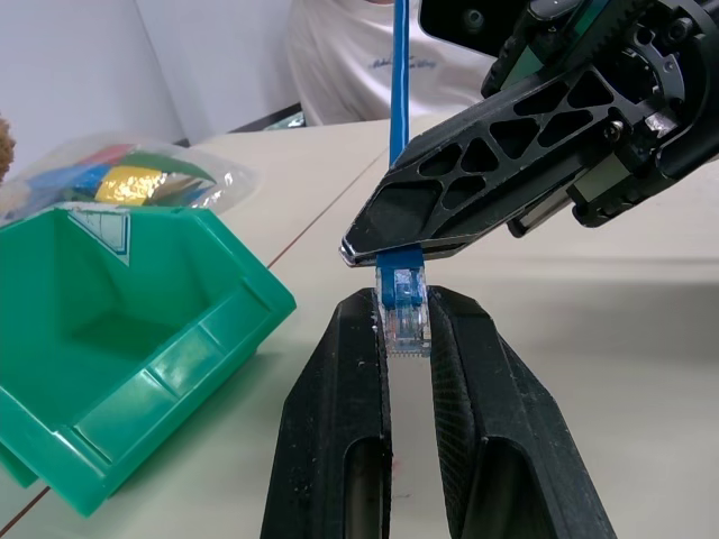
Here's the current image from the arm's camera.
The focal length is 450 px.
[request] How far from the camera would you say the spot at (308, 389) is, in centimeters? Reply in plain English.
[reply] The estimated depth of the spot at (308, 389) from the camera is 6.7 centimeters.
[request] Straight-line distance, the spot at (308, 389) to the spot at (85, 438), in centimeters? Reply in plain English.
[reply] The vector from the spot at (308, 389) to the spot at (85, 438) has a length of 12.5 centimeters.
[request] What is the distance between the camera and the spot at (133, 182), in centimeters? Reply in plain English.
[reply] Seen from the camera, the spot at (133, 182) lies at a depth of 39.9 centimeters.
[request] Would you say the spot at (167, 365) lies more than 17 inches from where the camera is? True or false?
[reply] False
